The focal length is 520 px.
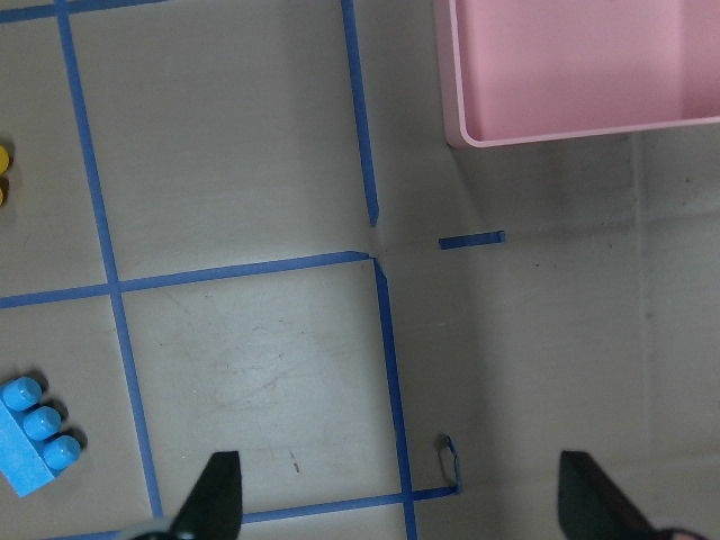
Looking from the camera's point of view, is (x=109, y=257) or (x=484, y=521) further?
(x=484, y=521)

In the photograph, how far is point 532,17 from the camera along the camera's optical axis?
443 mm

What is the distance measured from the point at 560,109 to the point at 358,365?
291 millimetres

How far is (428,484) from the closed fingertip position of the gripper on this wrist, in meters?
0.379

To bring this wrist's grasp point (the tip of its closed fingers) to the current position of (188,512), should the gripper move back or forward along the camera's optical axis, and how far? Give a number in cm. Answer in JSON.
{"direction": "back", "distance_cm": 4.7}

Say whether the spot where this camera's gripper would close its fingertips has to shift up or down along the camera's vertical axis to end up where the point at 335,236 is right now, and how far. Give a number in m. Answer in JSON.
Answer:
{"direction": "up", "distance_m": 0.089}

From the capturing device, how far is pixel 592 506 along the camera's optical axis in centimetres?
12.4

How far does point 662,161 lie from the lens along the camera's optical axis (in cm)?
46.8

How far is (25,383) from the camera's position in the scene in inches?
18.23

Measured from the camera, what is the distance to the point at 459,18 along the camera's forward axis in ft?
1.458

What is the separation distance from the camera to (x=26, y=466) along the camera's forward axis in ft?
1.513

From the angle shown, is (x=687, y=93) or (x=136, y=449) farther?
(x=136, y=449)

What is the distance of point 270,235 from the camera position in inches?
18.48

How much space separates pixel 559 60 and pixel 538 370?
0.916 feet

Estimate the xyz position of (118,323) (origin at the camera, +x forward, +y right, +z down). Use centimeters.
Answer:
(47.6, -22.3, 4.7)

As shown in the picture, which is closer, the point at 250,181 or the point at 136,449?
the point at 250,181

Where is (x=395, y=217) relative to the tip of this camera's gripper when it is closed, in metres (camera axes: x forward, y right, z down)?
(0.310, 0.017, -0.107)

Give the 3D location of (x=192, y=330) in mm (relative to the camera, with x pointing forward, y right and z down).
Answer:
(479, -156, 53)

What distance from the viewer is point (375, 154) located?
18.20 inches

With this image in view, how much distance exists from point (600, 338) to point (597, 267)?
2.65 inches

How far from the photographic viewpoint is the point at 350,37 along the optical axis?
0.448m

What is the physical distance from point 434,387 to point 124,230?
1.042 ft

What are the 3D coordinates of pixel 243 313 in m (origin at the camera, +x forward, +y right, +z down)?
(0.478, -0.109, 0.038)

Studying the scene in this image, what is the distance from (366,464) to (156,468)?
0.199 metres
